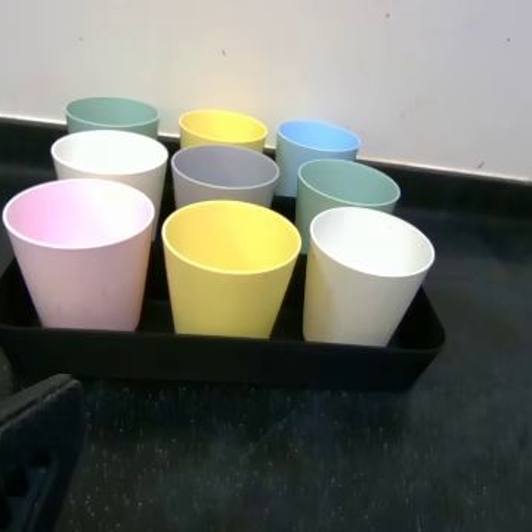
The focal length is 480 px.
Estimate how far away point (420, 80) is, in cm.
45.4
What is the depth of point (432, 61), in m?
0.444
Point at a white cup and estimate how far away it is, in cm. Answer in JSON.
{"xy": [377, 243], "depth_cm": 30.4}
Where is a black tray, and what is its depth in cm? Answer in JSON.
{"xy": [151, 353], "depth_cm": 26.4}
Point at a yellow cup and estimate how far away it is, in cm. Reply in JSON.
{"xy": [229, 238], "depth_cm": 29.1}
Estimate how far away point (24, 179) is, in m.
0.448
